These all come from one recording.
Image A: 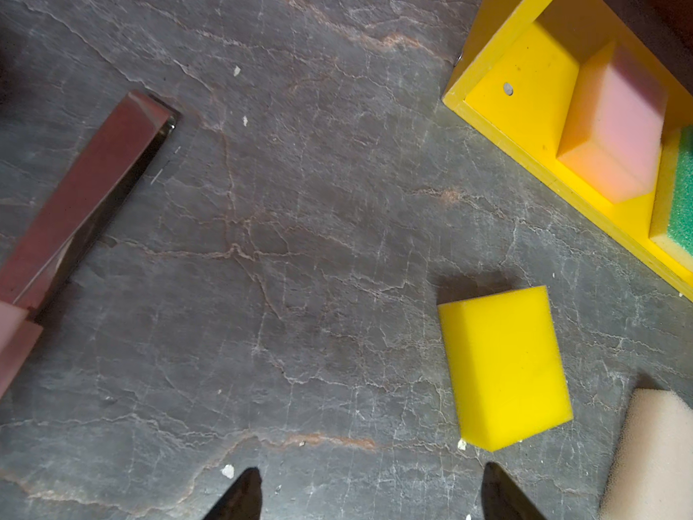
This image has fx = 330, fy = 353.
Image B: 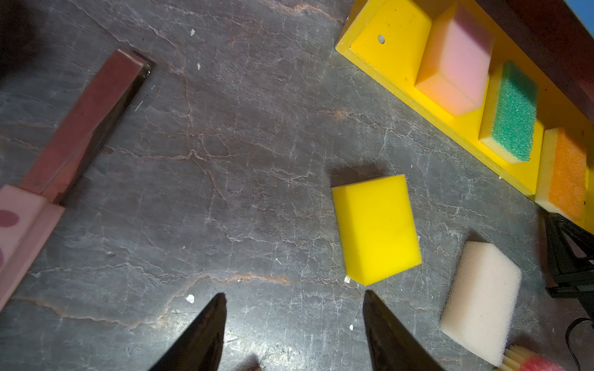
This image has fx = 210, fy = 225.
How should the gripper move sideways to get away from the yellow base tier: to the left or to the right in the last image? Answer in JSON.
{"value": "left"}
